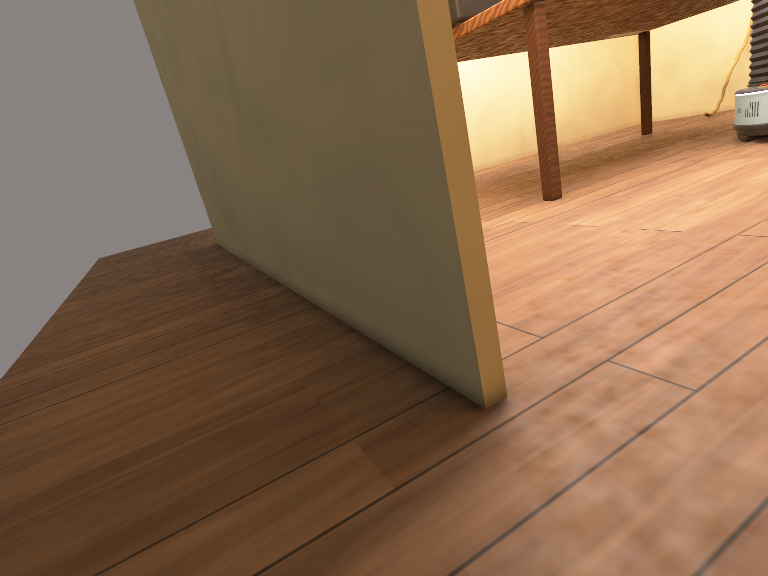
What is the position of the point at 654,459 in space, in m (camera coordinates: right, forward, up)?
(0.283, 0.454, -0.179)

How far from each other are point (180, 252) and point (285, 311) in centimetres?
198.9

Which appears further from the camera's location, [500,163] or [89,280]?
[500,163]

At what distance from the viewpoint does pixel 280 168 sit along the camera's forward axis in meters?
1.053

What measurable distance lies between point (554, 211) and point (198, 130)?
1559 mm

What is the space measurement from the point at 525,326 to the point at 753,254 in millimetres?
512

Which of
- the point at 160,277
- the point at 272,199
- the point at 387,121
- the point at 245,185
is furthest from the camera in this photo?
the point at 160,277

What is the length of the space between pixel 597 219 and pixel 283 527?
1.297 metres

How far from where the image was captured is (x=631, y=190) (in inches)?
65.78

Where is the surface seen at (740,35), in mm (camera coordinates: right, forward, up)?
(2957, 3605, 2094)

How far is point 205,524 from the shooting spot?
19.94 inches

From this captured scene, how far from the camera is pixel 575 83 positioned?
13.077ft

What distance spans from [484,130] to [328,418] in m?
3.423

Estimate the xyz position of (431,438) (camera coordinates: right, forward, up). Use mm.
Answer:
(61, 563, -195)

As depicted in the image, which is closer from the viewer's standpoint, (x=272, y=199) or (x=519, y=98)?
(x=272, y=199)

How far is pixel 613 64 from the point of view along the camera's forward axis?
4.177 meters

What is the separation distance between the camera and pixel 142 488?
1.954 feet

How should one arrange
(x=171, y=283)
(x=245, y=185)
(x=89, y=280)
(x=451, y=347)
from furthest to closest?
1. (x=89, y=280)
2. (x=171, y=283)
3. (x=245, y=185)
4. (x=451, y=347)

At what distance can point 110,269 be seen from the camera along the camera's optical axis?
2811 mm

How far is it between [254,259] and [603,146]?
282.5cm

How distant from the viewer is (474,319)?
55.7 cm

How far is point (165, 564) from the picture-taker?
1.523 feet

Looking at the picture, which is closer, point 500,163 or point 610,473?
point 610,473
